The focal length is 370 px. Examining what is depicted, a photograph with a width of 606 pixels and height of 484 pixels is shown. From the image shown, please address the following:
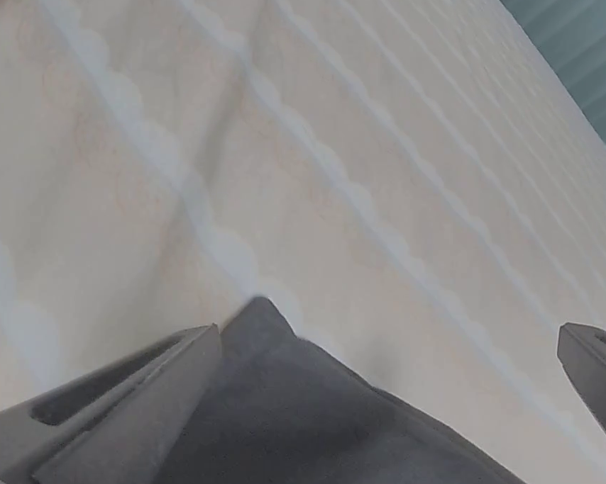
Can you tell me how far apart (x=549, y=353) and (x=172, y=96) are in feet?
1.014

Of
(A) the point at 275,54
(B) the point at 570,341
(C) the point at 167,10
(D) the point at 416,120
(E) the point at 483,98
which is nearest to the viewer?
(B) the point at 570,341

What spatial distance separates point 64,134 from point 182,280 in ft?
0.238

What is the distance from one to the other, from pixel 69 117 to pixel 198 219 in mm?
67

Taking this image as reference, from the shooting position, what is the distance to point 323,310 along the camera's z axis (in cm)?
17.0

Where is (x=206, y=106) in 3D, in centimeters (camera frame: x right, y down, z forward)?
(-4.8, -6.3, 17.0)

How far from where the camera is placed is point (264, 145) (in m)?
0.183

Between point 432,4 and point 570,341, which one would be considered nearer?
point 570,341

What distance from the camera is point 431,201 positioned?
0.238 metres

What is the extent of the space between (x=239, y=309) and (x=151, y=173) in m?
0.064

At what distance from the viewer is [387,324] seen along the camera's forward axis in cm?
18.5

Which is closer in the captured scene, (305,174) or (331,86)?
(305,174)

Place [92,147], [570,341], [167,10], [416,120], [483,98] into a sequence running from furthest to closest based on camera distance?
[483,98], [416,120], [167,10], [92,147], [570,341]

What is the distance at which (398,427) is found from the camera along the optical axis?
0.151 meters

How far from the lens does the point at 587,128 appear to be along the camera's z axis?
71.9cm

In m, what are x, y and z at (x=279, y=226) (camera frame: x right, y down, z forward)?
(-0.011, -0.007, 0.173)

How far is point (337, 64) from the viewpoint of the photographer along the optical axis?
238 mm

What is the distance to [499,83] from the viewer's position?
1.395 ft

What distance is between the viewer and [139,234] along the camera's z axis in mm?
139

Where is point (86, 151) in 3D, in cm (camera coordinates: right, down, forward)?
(-8.6, -3.1, 13.6)

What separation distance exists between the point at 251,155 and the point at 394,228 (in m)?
0.092

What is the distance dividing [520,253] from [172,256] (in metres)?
0.269

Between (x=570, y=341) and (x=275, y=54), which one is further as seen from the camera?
(x=275, y=54)
